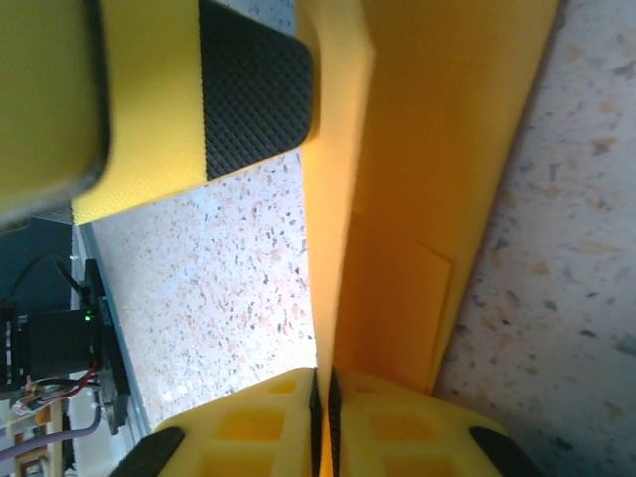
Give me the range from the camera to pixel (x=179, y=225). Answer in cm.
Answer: 21.0 centimetres
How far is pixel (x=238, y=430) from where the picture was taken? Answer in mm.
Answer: 70 millimetres
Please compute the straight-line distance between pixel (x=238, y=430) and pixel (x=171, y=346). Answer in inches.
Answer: 7.1 inches
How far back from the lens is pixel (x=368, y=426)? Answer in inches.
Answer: 2.5 inches
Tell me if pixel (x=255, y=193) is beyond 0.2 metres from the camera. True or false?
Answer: False
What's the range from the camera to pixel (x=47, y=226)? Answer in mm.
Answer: 622 millimetres
